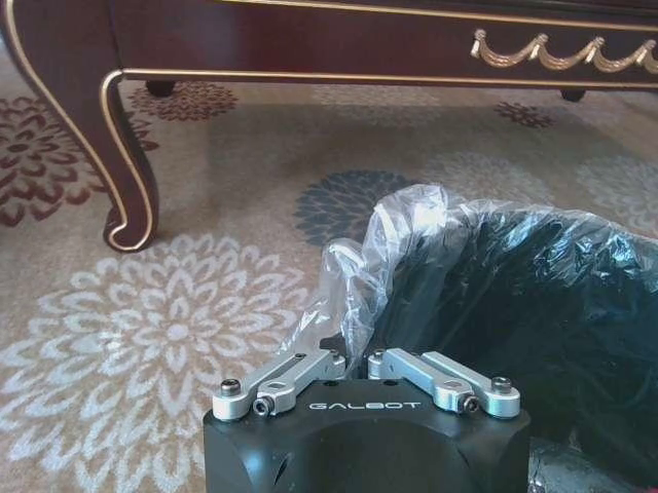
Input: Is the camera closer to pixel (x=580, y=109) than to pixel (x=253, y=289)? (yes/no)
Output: No.
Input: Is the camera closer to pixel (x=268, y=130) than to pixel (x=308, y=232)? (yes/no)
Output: No.
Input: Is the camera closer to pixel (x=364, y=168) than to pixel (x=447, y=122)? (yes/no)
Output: Yes.
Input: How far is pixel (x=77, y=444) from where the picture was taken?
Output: I'd say 48.0 cm.
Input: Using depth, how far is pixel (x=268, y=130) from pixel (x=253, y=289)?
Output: Just about 59.0 cm.
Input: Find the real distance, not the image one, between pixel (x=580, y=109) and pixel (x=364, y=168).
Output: Close to 106.1 cm.
